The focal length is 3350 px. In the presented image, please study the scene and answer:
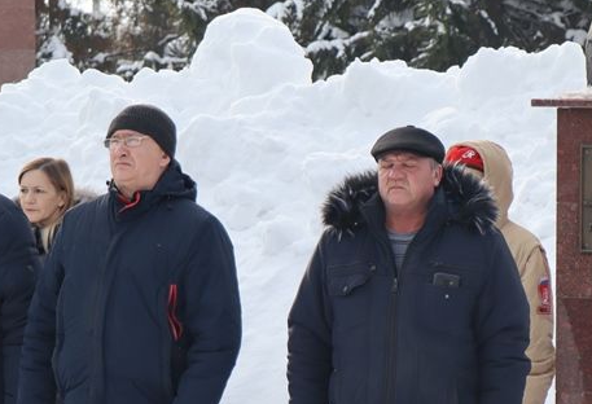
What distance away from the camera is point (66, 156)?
21.0 m

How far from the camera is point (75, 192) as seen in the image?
46.6 ft

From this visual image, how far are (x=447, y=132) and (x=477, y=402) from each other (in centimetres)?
994

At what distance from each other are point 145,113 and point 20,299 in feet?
2.78

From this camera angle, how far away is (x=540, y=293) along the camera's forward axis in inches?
488

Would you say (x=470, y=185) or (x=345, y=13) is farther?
(x=345, y=13)

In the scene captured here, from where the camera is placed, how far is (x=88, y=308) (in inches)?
410

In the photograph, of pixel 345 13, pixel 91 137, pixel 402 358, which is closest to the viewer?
pixel 402 358

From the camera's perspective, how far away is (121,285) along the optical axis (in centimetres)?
1037

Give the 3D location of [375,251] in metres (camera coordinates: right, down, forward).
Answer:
(0.24, 0.15, 10.35)

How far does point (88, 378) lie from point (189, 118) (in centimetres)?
1163

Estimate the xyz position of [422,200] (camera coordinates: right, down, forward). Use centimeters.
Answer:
(40, -1, 1043)

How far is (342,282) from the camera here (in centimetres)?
1034

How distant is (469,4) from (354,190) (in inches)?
1191

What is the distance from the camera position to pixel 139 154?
1057 cm

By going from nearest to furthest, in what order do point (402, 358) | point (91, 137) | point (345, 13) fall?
point (402, 358)
point (91, 137)
point (345, 13)

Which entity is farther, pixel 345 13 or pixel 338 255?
pixel 345 13

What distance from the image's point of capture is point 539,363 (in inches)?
490

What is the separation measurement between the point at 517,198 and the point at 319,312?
338 inches

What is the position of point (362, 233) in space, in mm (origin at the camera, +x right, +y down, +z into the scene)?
(206, 99, 10444)

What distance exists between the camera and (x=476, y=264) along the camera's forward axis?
10273 millimetres

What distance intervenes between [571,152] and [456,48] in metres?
27.2

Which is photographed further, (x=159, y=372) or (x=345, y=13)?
(x=345, y=13)
